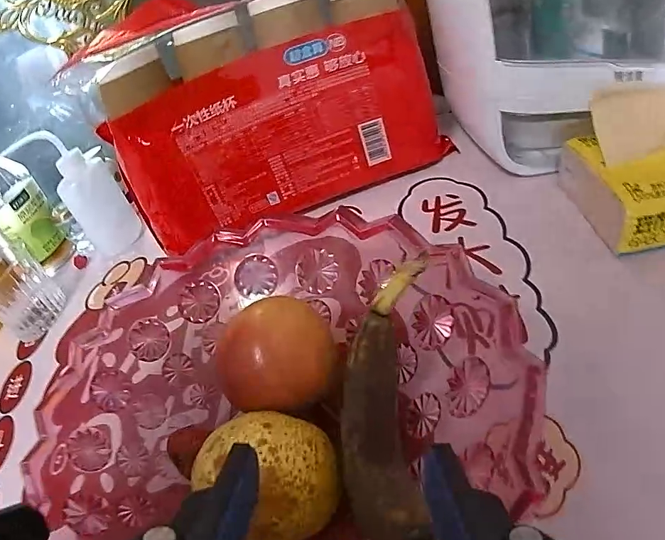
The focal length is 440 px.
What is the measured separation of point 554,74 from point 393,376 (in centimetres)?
25.8

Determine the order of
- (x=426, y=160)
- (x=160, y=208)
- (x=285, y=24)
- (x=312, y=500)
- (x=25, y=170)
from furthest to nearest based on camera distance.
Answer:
(x=25, y=170) → (x=426, y=160) → (x=160, y=208) → (x=285, y=24) → (x=312, y=500)

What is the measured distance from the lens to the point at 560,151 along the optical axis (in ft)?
1.10

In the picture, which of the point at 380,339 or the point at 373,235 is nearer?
the point at 380,339

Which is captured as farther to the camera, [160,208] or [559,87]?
[160,208]

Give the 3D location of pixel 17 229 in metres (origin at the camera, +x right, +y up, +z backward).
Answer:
(-0.384, 0.067, -0.430)

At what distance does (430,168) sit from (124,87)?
0.930 feet

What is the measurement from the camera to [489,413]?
168 millimetres

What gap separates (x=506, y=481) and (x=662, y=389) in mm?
147

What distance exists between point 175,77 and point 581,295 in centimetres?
34.2

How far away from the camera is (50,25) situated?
38.6 cm

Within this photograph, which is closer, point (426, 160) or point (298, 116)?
point (298, 116)

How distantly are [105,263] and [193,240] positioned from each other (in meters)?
0.15

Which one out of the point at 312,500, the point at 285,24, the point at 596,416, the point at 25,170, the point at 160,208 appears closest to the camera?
the point at 312,500

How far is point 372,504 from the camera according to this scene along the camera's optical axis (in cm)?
15.3

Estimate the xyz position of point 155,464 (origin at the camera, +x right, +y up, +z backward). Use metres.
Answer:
(-0.112, -0.117, -0.233)

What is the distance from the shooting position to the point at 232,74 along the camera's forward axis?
1.013 feet

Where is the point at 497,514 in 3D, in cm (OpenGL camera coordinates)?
(3.6, -5.1, -7.7)

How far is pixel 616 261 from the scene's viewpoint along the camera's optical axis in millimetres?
271

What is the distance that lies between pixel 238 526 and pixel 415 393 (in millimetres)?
148

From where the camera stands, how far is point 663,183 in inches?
9.56

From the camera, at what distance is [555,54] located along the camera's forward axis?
27.6 centimetres

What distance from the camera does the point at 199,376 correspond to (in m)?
0.28
